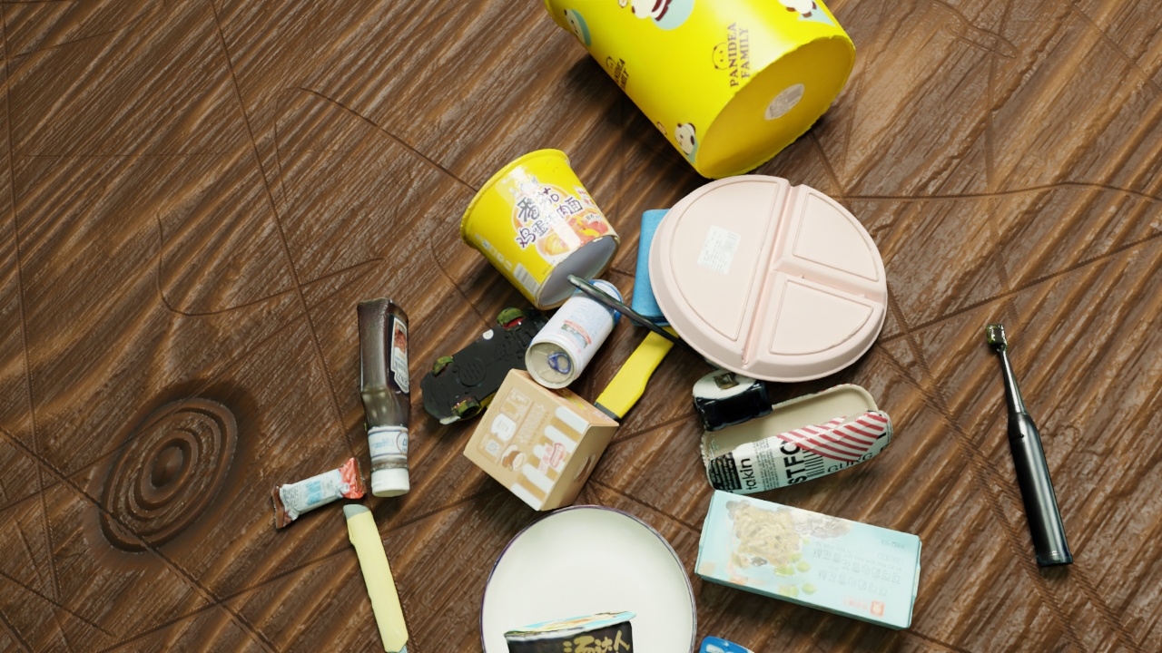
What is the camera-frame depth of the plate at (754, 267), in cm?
78.2
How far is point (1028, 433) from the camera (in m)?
0.700
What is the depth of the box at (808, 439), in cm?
74.4
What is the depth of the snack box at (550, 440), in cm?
77.4
